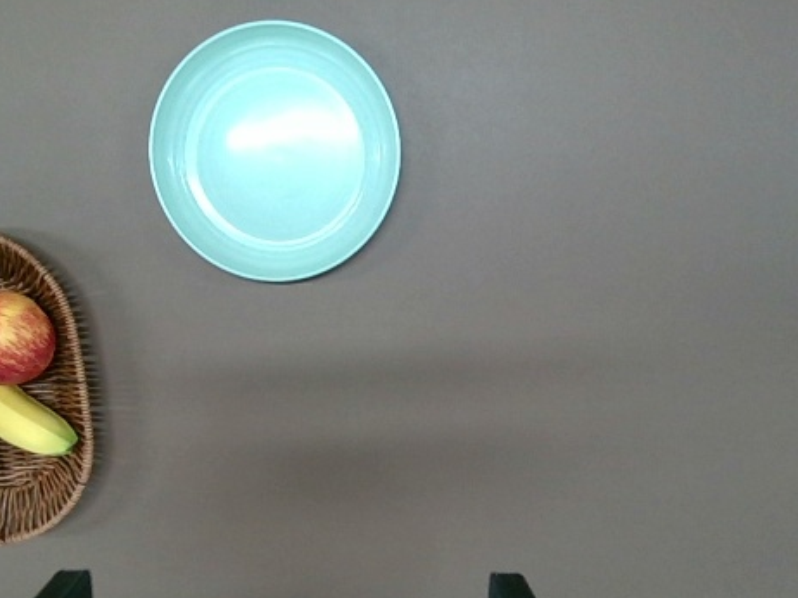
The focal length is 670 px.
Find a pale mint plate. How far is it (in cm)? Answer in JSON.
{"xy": [275, 149], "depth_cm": 54.0}
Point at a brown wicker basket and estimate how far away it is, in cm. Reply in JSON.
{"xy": [7, 502], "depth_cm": 60.2}
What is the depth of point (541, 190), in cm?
53.7
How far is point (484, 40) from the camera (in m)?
0.52
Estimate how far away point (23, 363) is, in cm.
53.1
